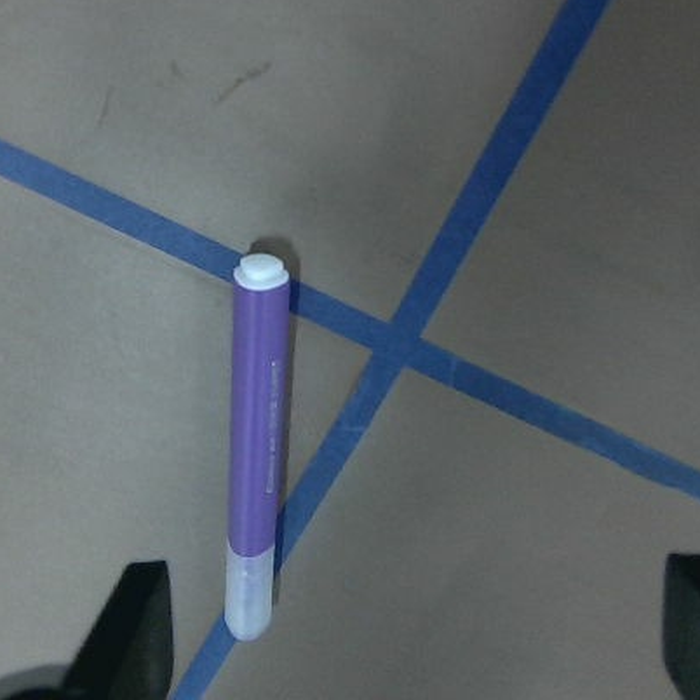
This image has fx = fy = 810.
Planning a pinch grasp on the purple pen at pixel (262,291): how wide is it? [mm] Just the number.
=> 15
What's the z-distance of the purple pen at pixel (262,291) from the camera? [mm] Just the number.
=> 221
